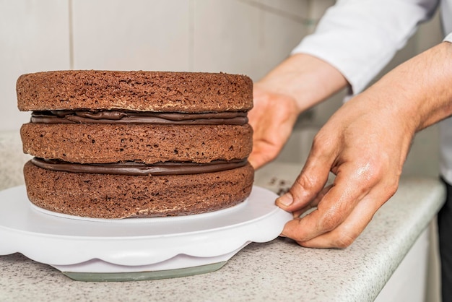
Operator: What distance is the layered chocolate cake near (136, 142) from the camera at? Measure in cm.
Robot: about 66.8 cm
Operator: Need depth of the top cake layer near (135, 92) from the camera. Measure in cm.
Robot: about 65.9 cm
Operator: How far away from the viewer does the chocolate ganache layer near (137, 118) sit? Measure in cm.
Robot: about 66.8 cm
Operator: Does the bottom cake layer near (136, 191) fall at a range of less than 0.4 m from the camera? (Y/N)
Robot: N
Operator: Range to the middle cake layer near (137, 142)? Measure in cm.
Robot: about 66.8 cm
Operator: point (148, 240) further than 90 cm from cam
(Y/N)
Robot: N
